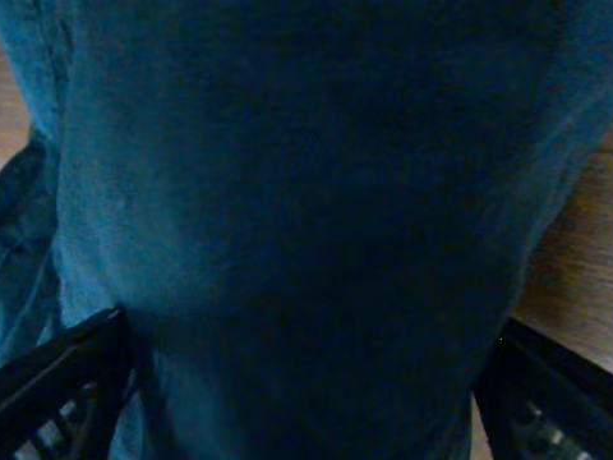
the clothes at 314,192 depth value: 0.079 m
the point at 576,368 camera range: 0.066 m
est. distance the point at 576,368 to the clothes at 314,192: 0.052 m
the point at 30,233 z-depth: 0.173 m
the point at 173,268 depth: 0.085 m
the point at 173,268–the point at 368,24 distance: 0.060 m
